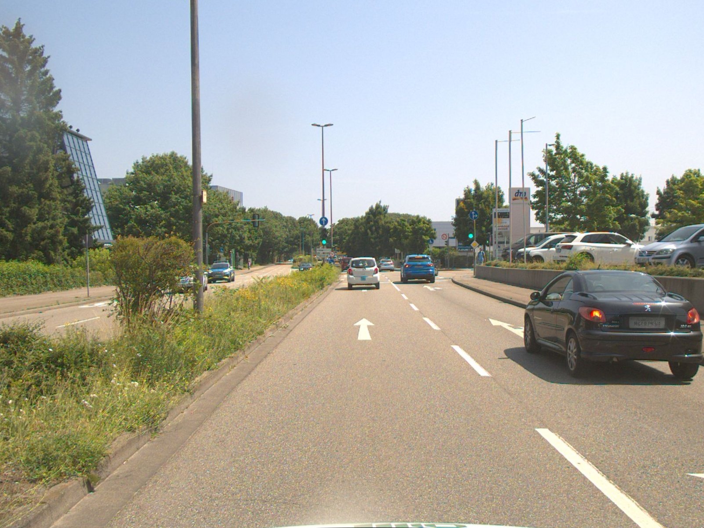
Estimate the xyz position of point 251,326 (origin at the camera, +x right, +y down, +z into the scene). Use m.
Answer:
(-1.68, 1.00, 12.00)

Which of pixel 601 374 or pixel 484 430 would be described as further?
pixel 601 374

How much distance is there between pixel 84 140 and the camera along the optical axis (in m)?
67.1

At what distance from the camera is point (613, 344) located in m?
8.45

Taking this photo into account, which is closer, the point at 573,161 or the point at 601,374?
the point at 601,374

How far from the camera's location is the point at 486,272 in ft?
137

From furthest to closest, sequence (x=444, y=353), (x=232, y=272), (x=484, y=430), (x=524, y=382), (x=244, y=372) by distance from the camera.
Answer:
(x=232, y=272) > (x=444, y=353) > (x=244, y=372) > (x=524, y=382) > (x=484, y=430)

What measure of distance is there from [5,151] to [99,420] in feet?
163

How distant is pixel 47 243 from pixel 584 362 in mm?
46690

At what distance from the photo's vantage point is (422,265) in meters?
40.7

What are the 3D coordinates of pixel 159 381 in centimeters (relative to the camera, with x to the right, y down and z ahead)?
(-192, 112, 714)

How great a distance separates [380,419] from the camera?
6792mm

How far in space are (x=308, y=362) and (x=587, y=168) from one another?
45570 millimetres

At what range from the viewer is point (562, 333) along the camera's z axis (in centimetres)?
1012

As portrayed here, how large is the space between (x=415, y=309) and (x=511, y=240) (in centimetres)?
1793

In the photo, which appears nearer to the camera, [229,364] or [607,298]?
[607,298]

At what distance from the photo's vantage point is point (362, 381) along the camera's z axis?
9.04m

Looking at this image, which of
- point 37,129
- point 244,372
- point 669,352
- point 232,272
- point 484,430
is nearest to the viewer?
point 484,430

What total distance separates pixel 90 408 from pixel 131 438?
1.45ft

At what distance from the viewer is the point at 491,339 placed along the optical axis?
44.7 ft

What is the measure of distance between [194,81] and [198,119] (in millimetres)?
599

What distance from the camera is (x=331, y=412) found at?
7135 mm

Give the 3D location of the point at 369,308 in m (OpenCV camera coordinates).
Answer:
(0.55, 1.32, 21.96)
